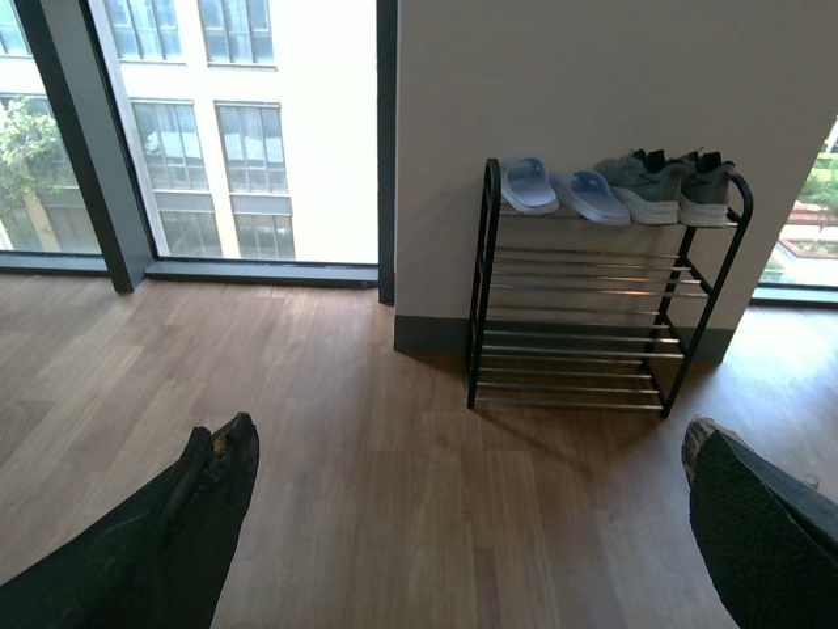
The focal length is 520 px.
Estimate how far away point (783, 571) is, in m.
0.07
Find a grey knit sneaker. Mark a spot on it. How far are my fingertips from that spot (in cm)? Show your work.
Where the fingertips would meet: pixel (464, 431), depth ≈ 10.2 cm
Grey knit sneaker: pixel (644, 182), depth ≈ 92.3 cm
Forward = object depth - fingertip depth = 92.3 - 10.2 = 82.1 cm
Right of the fingertips ≈ 39.3 cm
Down from the fingertips ≈ -26.8 cm
Straight-line distance = √(forward² + right² + down²) = √(82.1² + 39.3² + (-26.8)²) = 94.9 cm
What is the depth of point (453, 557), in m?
0.86
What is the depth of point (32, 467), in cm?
101.5
